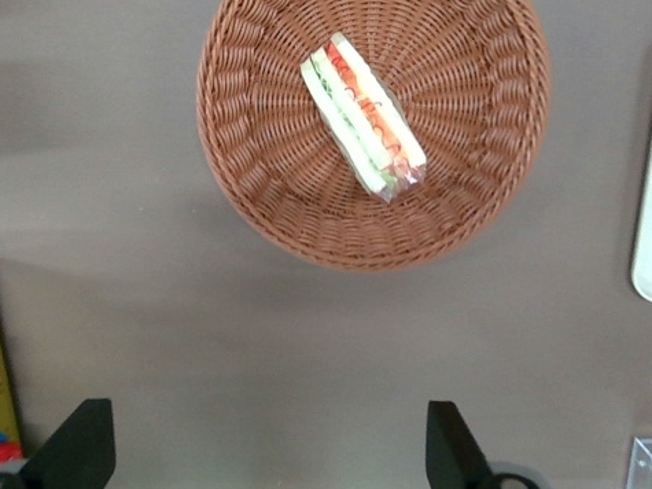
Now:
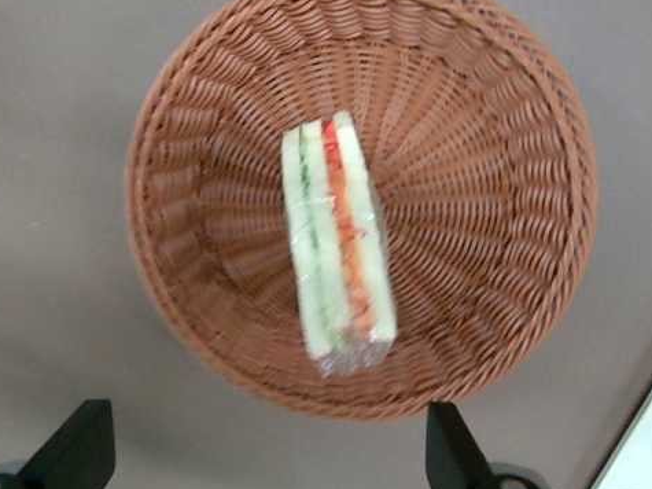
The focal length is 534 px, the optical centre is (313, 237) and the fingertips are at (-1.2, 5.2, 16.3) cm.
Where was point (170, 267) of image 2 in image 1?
[253, 193]
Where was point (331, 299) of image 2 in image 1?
[374, 152]
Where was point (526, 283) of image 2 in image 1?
[513, 111]
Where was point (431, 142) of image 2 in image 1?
[407, 32]
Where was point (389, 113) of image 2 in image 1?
[369, 23]
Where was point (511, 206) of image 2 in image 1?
[483, 61]
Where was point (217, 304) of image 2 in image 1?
[295, 213]
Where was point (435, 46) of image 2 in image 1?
out of view
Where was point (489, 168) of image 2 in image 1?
[456, 37]
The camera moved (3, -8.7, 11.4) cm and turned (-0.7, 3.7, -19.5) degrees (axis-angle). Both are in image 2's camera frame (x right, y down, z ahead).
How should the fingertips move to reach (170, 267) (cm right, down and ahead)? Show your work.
Same point in image 1: (253, 193)
Lens distortion: small
With the camera's turn undone = (253, 193) rotated by (0.7, -3.7, 19.5) degrees = (238, 163)
Disparity in y = 163 - 267 = -104 px
Pixels from centre = 163 - 237 = -74 px
Depth = (focal length · move down - pixels from centre · move ahead) / disparity = (534 · (-8.7) - (-74) · 11.4) / (-104) = (-4645.8 - (-843.6)) / (-104) = -3802.2 / (-104) = 36.6 cm
Right of the camera = (x - centre x) · depth / focal length = (170 - 313) · 36.6 / 534 = -9.8 cm
Down from the camera = (y - centre y) · depth / focal length = (267 - 237) · 36.6 / 534 = 2.1 cm
Offset = (right, down, depth) - fingertips = (-9.8, 2.1, 36.6) - (-1.2, 5.2, 16.3) = (-8.6, -3.1, 20.3) cm
Would the fingertips close on that exact spot? no
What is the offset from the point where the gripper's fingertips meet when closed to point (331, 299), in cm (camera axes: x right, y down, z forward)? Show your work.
Same point in image 1: (374, 152)
Lens distortion: small
With the camera's turn undone = (374, 152) rotated by (0.7, -3.7, 19.5) degrees = (366, 165)
Disparity in y = 165 - 299 = -134 px
Pixels from centre = 165 - 237 = -72 px
Depth = (focal length · move down - pixels from centre · move ahead) / disparity = (534 · (-8.7) - (-72) · 11.4) / (-134) = (-4645.8 - (-820.8)) / (-134) = -3825 / (-134) = 28.5 cm
Right of the camera = (x - centre x) · depth / focal length = (331 - 313) · 28.5 / 534 = 1.0 cm
Down from the camera = (y - centre y) · depth / focal length = (299 - 237) · 28.5 / 534 = 3.3 cm
Offset = (right, down, depth) - fingertips = (1.0, 3.3, 28.5) - (-1.2, 5.2, 16.3) = (2.2, -1.9, 12.2) cm
Would the fingertips close on that exact spot? no
